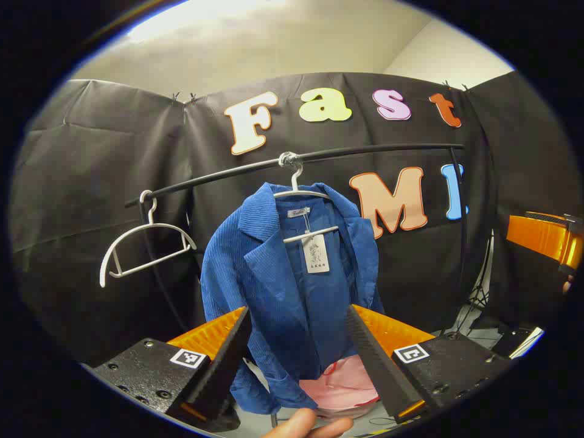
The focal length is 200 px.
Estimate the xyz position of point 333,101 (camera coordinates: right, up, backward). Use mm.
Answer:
(180, 588, -700)

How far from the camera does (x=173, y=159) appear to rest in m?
0.719

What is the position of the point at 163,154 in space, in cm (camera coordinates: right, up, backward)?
(-55.1, 31.5, -65.9)

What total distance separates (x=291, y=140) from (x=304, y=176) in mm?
185

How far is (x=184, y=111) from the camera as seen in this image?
0.787m

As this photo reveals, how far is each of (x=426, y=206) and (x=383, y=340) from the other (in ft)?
2.646

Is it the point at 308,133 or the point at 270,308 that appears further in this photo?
the point at 308,133

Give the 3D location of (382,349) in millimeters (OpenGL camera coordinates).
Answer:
(46, -75, -69)

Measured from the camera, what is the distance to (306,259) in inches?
15.48

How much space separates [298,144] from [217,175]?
0.477 meters

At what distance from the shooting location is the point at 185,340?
0.078m

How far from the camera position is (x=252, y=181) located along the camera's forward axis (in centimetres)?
76.7

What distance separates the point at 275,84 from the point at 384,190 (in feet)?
2.519

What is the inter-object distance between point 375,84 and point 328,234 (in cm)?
90.7

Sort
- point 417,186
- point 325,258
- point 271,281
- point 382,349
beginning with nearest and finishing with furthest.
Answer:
1. point 382,349
2. point 271,281
3. point 325,258
4. point 417,186

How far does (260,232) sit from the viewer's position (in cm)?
28.3

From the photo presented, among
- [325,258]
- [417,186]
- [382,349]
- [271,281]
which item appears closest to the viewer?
[382,349]

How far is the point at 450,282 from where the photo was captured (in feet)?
2.194

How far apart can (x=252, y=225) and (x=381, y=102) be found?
34.55 inches

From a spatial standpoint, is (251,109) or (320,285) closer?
(320,285)

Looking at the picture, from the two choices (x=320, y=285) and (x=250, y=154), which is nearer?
(x=320, y=285)

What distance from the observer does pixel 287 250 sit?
0.369 meters

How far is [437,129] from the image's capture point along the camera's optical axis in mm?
650
